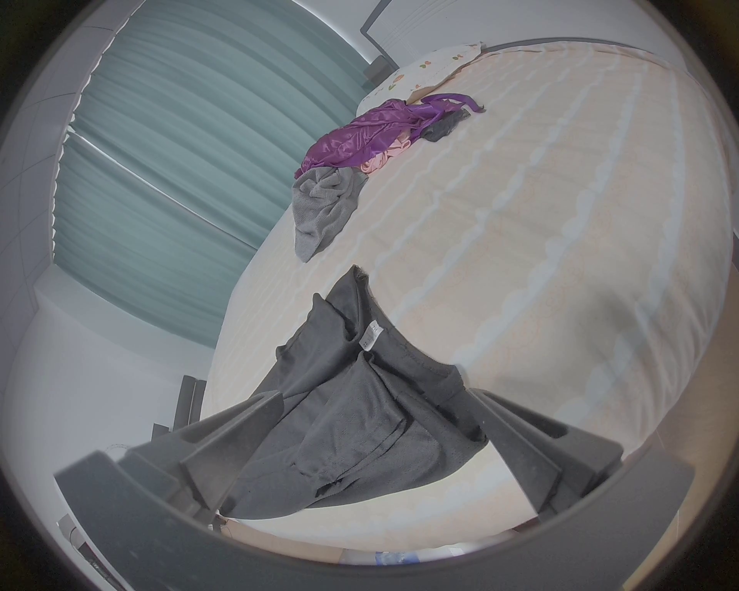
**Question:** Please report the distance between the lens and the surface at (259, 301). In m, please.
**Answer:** 0.612 m

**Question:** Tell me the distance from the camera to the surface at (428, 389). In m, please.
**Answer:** 0.144 m

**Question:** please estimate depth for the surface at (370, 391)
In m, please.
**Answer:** 0.160 m

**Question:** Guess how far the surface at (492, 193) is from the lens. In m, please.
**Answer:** 0.176 m

